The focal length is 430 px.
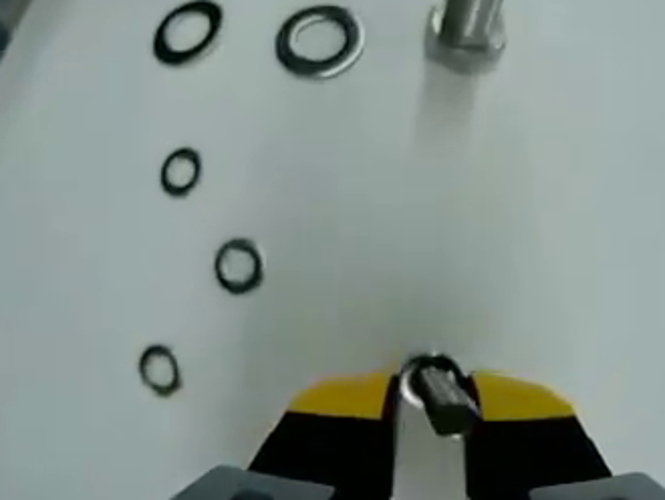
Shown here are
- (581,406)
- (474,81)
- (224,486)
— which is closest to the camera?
(224,486)

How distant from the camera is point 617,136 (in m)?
0.135

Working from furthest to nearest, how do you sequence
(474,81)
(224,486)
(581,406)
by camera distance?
(474,81), (581,406), (224,486)

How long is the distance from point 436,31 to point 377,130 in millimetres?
46

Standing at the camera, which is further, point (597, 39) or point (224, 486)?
point (597, 39)

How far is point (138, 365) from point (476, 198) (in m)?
0.138

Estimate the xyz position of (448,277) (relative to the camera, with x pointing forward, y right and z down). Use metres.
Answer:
(0.137, 0.038, 0.009)

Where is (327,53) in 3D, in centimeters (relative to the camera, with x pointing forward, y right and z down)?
(15.3, -0.4, -7.5)

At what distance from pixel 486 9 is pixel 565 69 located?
5.0 cm

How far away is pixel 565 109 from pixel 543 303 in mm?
75

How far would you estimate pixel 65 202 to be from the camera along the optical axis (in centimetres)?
15.9

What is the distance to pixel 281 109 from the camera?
152 mm

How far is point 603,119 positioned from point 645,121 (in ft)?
0.071

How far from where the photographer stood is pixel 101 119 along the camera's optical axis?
162mm

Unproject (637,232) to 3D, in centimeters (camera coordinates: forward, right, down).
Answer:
(12.9, 11.1, -0.3)

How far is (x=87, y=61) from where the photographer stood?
0.169 m

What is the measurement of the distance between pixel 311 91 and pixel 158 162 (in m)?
0.066

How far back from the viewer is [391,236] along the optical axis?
141 mm

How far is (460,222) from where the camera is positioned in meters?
0.138

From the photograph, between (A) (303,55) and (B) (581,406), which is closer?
(B) (581,406)

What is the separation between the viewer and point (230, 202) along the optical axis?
0.149 m

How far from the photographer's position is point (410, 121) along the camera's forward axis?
0.476 ft

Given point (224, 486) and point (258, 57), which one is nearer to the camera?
point (224, 486)
